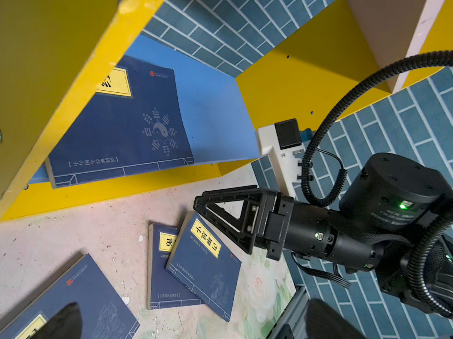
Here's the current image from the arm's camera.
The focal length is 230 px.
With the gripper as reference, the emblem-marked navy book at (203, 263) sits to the right.
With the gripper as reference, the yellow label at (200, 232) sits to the right.
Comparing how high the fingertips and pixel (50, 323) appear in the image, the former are higher.
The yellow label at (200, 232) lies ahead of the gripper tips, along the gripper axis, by 31.9 cm.
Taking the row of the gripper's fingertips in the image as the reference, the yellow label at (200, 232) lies above it.
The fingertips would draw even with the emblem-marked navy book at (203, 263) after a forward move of 28.0 cm.
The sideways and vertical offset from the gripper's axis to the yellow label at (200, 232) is 2.1 cm right and 22.1 cm down.
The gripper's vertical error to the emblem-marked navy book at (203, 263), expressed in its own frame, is 26.3 cm down.
